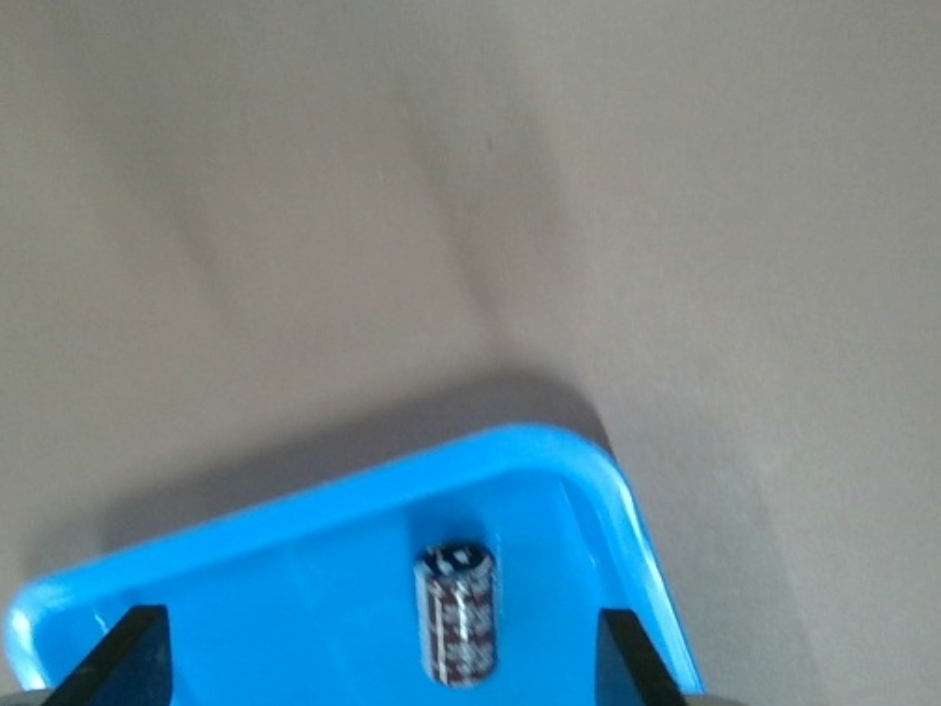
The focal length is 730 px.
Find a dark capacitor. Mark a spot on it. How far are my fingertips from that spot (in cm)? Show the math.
Where the fingertips would meet: pixel (383, 647), depth ≈ 16.4 cm
Dark capacitor: pixel (457, 613), depth ≈ 26.2 cm
Ahead = object depth − fingertip depth = 26.2 − 16.4 = 9.8 cm
Right of the fingertips ≈ 2.1 cm
Down from the fingertips ≈ 2.5 cm
Total distance = √(ahead² + right² + down²) = √(9.8² + 2.1² + 2.5²) = 10.3 cm
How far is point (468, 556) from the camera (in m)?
0.272
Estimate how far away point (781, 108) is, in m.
0.230
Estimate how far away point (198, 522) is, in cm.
30.4
